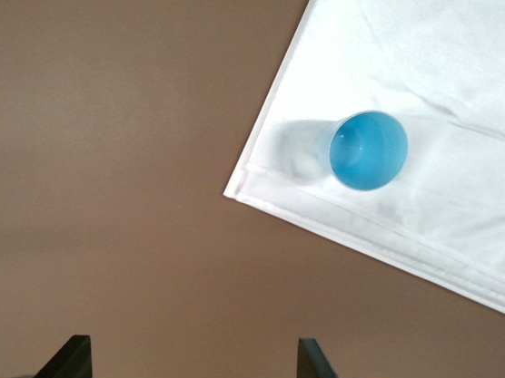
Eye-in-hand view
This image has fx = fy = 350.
Question for the scene: gripper goes 140 millimetres ahead in its facing direction — is the blue cup still beyond it?
[A] Yes [B] No

A

what correction lines the end effector up with the blue cup? horizontal and vertical
[A] left by 179 millimetres, then up by 126 millimetres [B] right by 179 millimetres, then up by 126 millimetres [C] left by 179 millimetres, then down by 126 millimetres [D] right by 179 millimetres, then down by 126 millimetres

B

